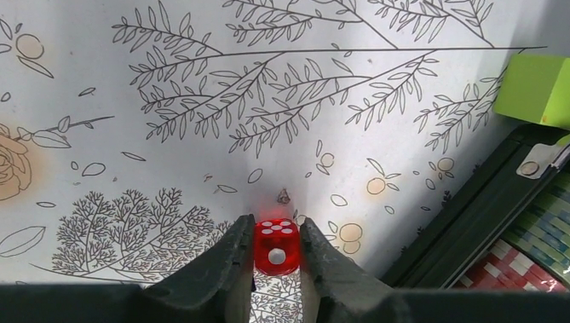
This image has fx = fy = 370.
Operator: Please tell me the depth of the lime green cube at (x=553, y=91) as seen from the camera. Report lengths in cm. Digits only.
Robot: 13.5
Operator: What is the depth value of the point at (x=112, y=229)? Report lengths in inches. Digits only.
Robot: 5.5
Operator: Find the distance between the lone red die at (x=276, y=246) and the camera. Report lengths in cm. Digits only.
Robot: 13.5
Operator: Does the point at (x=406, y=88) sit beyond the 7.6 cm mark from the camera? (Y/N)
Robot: Y.
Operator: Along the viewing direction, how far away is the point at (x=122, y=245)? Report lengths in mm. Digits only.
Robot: 144
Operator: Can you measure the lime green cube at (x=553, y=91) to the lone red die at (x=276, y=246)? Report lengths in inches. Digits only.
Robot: 4.6
